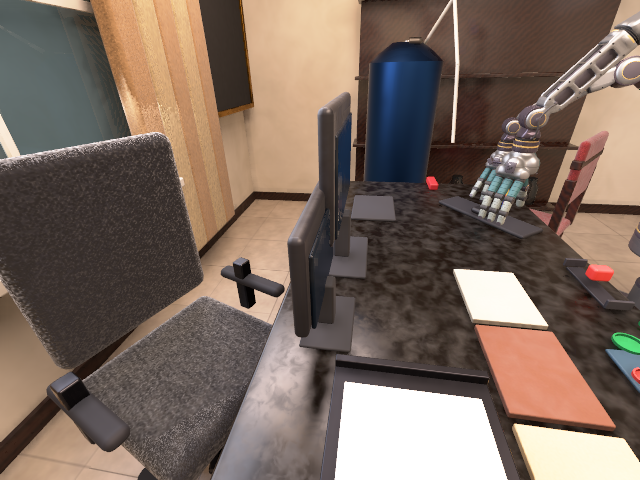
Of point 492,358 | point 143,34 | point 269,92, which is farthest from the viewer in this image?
point 269,92

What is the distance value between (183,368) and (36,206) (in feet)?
2.04

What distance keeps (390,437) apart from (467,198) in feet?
5.19

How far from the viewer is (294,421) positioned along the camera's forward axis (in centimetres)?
65.2

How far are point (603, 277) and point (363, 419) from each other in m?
0.98

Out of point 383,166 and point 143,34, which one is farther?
point 383,166

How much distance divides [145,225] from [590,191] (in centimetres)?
418.4

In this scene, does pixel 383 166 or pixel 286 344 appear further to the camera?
pixel 383 166

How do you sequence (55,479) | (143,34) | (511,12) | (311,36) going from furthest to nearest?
(311,36) > (511,12) > (143,34) > (55,479)

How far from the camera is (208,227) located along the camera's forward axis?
2407mm

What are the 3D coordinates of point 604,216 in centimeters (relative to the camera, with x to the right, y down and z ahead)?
(305.6, -25.2, 328.2)

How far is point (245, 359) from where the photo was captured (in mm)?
1039

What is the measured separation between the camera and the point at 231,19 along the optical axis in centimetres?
270.4

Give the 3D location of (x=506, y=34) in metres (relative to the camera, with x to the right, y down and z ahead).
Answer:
(1.566, -1.725, 2.565)

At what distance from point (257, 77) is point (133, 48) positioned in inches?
74.10

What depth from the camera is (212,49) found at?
2.42 meters

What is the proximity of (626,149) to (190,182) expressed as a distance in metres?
4.09

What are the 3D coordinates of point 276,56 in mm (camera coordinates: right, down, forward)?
(-447, -1884, 3138)

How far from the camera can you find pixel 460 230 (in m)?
1.40

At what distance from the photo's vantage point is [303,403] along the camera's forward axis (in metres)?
0.69

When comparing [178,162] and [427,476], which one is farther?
[178,162]

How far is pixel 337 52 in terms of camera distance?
3.04m

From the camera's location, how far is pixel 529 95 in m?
2.75
